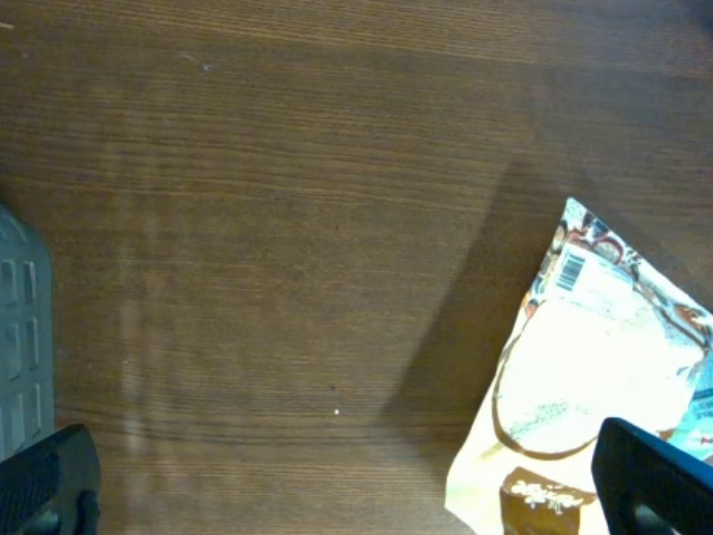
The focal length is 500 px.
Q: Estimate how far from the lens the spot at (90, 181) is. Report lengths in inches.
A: 12.6 in.
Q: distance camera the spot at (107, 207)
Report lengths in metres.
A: 0.321 m.
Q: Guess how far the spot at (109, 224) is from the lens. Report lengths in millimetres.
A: 321 mm.
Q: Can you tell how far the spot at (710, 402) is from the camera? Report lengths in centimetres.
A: 32.2 cm.
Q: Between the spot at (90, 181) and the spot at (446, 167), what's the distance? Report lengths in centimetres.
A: 23.3 cm.
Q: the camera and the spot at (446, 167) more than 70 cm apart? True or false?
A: False.
